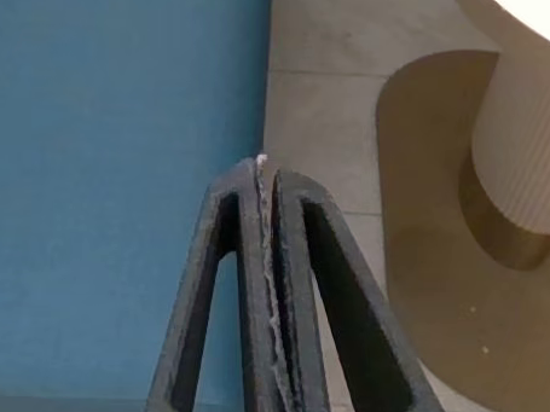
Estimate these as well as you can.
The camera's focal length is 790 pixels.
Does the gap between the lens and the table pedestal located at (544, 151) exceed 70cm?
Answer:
Yes
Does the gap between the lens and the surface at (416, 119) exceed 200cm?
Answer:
No
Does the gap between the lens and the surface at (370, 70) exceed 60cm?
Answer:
Yes
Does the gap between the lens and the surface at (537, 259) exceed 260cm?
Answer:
No
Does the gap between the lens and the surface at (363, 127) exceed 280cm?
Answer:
No
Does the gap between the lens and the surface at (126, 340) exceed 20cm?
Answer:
Yes
